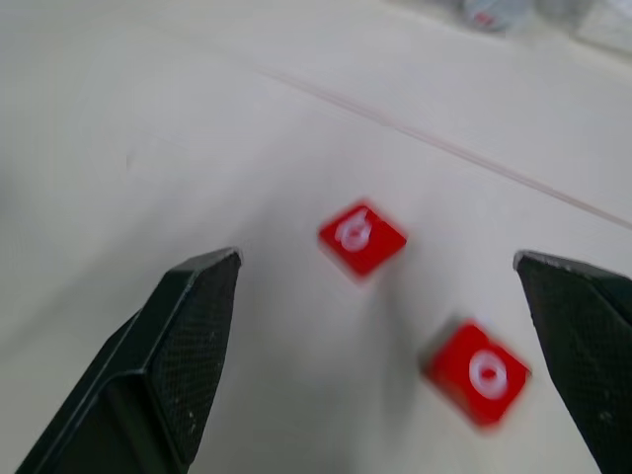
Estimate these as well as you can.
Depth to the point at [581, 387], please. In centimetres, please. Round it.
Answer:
7
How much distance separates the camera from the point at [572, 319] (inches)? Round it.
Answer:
3
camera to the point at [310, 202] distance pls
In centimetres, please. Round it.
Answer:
22
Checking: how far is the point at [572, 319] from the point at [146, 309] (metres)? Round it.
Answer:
0.08
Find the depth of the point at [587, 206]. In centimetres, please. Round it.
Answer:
24
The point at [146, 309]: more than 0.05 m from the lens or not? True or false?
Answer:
True.
